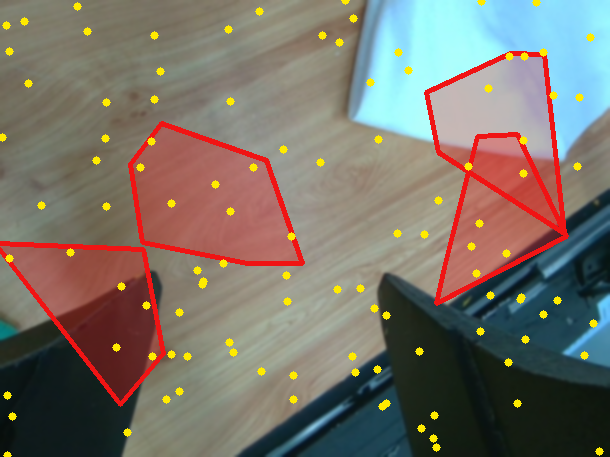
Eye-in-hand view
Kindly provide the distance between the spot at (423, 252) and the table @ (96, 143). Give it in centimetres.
Somewhere around 27.9cm.
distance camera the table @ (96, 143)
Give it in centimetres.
The table @ (96, 143) sits about 24.0cm away.
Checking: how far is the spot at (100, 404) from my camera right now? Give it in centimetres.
Looks like 9.4cm.
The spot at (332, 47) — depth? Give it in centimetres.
Roughly 29.8cm.
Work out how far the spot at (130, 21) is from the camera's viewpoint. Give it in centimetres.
The spot at (130, 21) sits about 23.5cm away.
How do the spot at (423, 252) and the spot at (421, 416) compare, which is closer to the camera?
The spot at (421, 416) is nearer.
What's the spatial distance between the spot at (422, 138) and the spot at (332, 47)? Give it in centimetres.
Around 10.5cm, point to point.
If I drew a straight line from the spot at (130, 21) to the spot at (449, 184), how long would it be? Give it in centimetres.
The distance is about 28.1cm.
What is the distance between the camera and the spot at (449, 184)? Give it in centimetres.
The depth is 37.5cm.
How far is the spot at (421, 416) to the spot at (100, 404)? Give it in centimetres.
Best guess: 8.1cm.
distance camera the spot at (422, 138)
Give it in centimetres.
The depth is 34.5cm.
